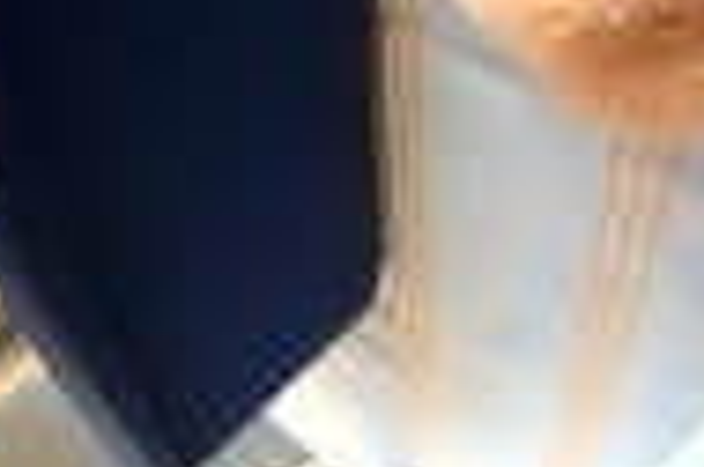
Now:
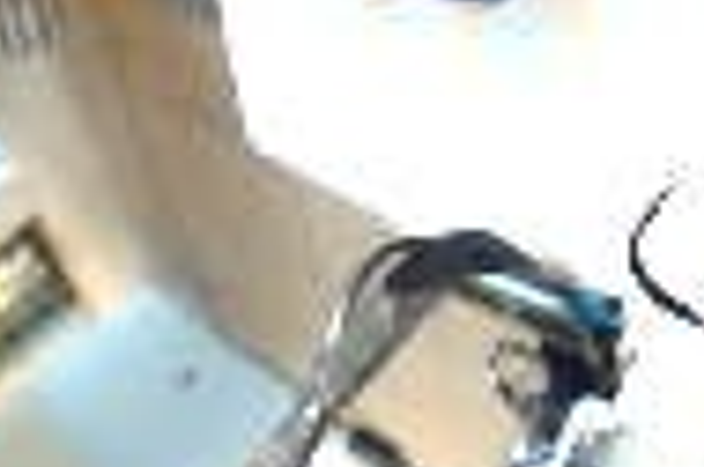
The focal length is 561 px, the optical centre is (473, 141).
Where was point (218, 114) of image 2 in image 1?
hidden
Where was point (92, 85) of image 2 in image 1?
hidden
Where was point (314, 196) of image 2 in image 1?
hidden
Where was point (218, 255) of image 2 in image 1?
hidden
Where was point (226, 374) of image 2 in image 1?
hidden
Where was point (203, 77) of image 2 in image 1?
hidden
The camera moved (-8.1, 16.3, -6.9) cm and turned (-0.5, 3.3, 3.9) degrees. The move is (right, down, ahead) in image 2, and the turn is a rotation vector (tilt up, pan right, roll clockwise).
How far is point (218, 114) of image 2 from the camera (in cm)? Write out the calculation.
In image 1: hidden, so can't triangulate
Depth by eye ≈ 208.2 cm
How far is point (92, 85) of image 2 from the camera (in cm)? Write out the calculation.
In image 1: hidden, so can't triangulate
Depth by eye ≈ 273.3 cm
